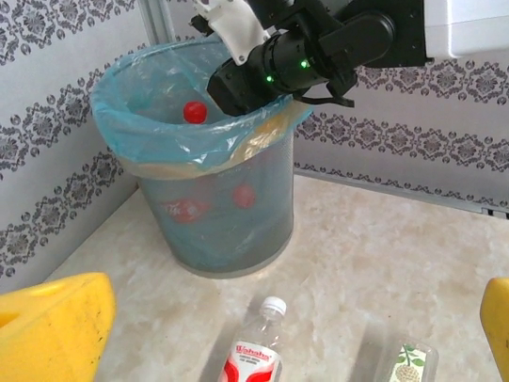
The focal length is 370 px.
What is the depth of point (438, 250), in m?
0.580
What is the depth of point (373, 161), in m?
0.747
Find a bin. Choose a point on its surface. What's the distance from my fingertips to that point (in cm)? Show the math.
Where the fingertips would meet: pixel (297, 294), depth: about 9.4 cm
Bin: pixel (214, 179), depth: about 40.6 cm
Ahead = object depth - fingertip depth = 40.6 - 9.4 = 31.2 cm
Right of the fingertips: about -8.9 cm
Down from the fingertips: about -1.2 cm
Straight-line distance = sqrt(ahead^2 + right^2 + down^2) = sqrt(31.2^2 + (-8.9)^2 + (-1.2)^2) = 32.5 cm
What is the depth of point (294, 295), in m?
0.531
